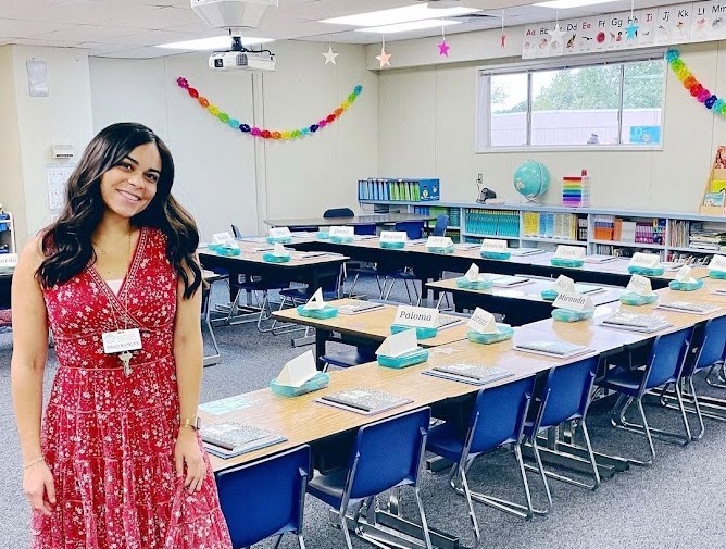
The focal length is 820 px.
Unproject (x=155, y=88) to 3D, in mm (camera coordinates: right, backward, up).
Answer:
(-2463, -9812, 2211)

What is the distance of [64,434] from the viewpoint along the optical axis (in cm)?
198

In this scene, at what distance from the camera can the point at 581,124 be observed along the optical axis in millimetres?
9648

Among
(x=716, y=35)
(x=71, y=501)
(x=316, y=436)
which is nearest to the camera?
(x=71, y=501)

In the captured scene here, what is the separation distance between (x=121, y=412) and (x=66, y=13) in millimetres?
5198

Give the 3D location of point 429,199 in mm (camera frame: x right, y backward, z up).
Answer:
(888, -10953, 996)

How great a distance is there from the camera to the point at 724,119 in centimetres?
830

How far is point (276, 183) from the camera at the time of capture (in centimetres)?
1100

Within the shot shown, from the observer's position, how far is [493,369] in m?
3.56

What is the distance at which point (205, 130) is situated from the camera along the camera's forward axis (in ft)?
33.7

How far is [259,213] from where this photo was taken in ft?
35.8

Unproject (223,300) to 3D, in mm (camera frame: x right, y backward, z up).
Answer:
(-1550, -9156, -290)

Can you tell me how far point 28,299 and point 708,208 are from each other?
25.0ft

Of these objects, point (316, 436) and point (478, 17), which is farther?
point (478, 17)

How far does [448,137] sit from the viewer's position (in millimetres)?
10953

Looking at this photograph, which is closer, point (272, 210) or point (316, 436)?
point (316, 436)

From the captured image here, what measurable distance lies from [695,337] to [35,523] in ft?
13.0

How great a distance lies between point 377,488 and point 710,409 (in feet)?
9.98

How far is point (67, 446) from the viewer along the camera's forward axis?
1.98 metres

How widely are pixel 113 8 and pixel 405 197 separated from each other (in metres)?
5.62

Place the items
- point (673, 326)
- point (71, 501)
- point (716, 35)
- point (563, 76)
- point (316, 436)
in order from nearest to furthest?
point (71, 501)
point (316, 436)
point (673, 326)
point (716, 35)
point (563, 76)

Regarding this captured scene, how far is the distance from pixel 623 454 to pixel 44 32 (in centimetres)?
598
